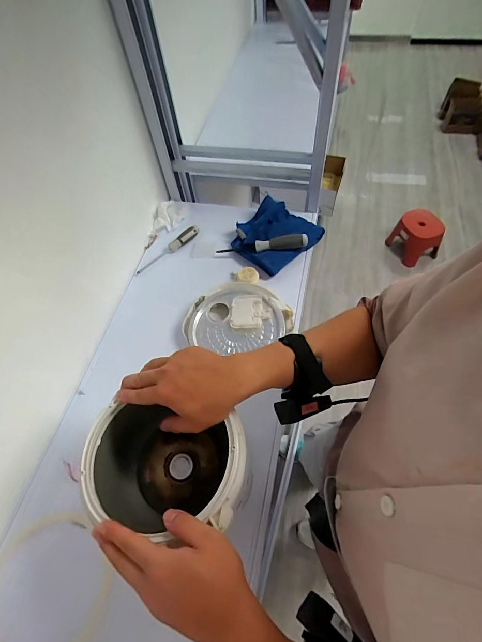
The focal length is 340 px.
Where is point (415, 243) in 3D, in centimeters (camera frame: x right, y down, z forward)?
(97.2, -43.2, 187.2)

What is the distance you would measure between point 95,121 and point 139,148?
0.354ft

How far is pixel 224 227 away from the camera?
87.2cm

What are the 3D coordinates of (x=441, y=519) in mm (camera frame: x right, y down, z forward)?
(133, 132, 223)

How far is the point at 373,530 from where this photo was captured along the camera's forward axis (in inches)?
11.70

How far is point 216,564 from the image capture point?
316 millimetres

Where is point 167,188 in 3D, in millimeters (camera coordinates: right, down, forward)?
(-204, -367, 927)

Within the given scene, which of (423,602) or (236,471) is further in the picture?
(236,471)

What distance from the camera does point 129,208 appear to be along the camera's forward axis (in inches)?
33.21

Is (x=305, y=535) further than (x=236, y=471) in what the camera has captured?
Yes

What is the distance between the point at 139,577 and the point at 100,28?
0.839 meters

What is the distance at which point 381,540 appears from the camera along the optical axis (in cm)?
28.2

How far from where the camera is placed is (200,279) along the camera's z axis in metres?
0.831

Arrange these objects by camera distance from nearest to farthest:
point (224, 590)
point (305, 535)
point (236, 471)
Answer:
point (224, 590)
point (236, 471)
point (305, 535)

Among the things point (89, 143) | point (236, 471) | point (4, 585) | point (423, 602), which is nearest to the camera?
point (423, 602)

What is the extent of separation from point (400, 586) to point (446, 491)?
3.67 inches

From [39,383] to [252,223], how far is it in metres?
0.620

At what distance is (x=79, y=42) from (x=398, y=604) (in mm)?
903

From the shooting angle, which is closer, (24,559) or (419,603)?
(419,603)

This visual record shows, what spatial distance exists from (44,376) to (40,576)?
0.374 meters

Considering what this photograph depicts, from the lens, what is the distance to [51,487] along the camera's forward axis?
0.672 meters

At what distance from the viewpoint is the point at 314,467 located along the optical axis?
83.1 cm

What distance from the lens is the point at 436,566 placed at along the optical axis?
219 millimetres
